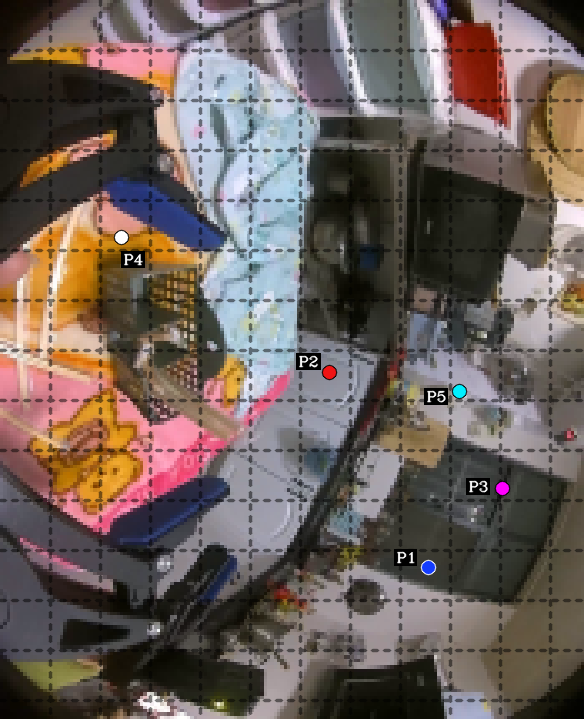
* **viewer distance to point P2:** 1.6 m
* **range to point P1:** 1.4 m
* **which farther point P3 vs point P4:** Point P3
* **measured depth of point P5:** 1.6 m
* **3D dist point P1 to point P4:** 2.4 m
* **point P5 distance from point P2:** 0.9 m
